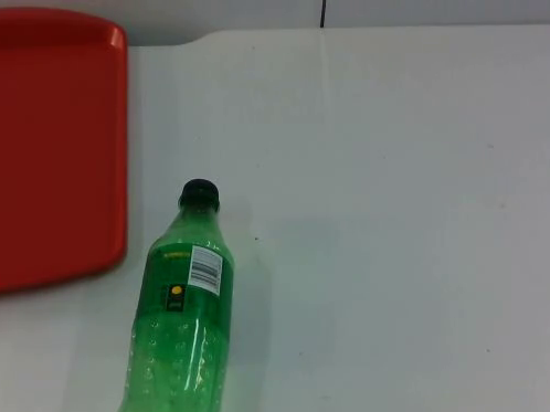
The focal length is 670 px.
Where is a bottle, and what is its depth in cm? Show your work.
Location: (182, 319)
Edges: (132, 328), (228, 346)
Apparent size = sqrt((228 - 132)^2 + (346 - 328)^2) = 98 px
Physical size: about 6.1 cm
Distance = focal length * physical size / apparent size = 670 * 6.1 / 98 = 41.7 cm
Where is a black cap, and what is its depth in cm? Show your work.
Location: (200, 192)
Edges: (182, 191), (217, 195)
Apparent size = sqrt((217 - 182)^2 + (195 - 191)^2) = 35 px
Physical size: about 2.7 cm
Distance = focal length * physical size / apparent size = 670 * 2.7 / 35 = 51.7 cm
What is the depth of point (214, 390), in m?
0.402
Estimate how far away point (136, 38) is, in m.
0.740
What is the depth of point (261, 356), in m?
0.461
